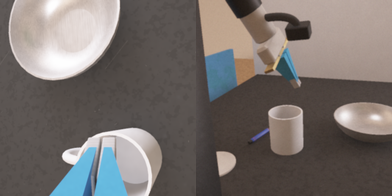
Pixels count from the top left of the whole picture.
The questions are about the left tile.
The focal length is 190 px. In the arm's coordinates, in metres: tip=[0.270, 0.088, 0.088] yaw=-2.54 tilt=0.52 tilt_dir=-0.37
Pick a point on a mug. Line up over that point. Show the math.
Mug: at (130, 160)
Going straight down, the gripper lands at: (149, 130)
Offset right in the image ≈ -0.026 m
Offset up in the image ≈ -0.042 m
Image right, in the arm's axes = (cos(yaw), sin(yaw)) = (cos(-2.54), sin(-2.54)) = (-0.824, -0.566)
Image up, in the arm's axes = (-sin(yaw), cos(yaw)) = (0.566, -0.824)
Move = offset right × image right + offset up × image up = -0.026 × (-0.824, -0.566) + (-0.042) × (0.566, -0.824) = (-0.002, 0.049) m
New position = tip + move = (0.270, 0.088) + (-0.002, 0.049) = (0.268, 0.137) m
Distance to move = √((-0.002)² + 0.049²) = 0.049 m
Lined up to begin with (within 0.02 m)? 0.049 ≥ 0.02, so no
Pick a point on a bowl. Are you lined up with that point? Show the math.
Bowl: at (62, 35)
Going straight down, the gripper lands at: (149, 130)
Offset right in the image ≈ -0.144 m
Offset up in the image ≈ 0.162 m
Image right, in the arm's axes = (cos(yaw), sin(yaw)) = (cos(-2.54), sin(-2.54)) = (-0.824, -0.566)
Image up, in the arm's axes = (-sin(yaw), cos(yaw)) = (0.566, -0.824)
Move = offset right × image right + offset up × image up = -0.144 × (-0.824, -0.566) + 0.162 × (0.566, -0.824) = (0.210, -0.052) m
New position = tip + move = (0.270, 0.088) + (0.210, -0.052) = (0.480, 0.036) m
Distance to move = √(0.210² + (-0.052)²) = 0.216 m
Lined up (within 0.02 m)? 0.216 ≥ 0.02, so no
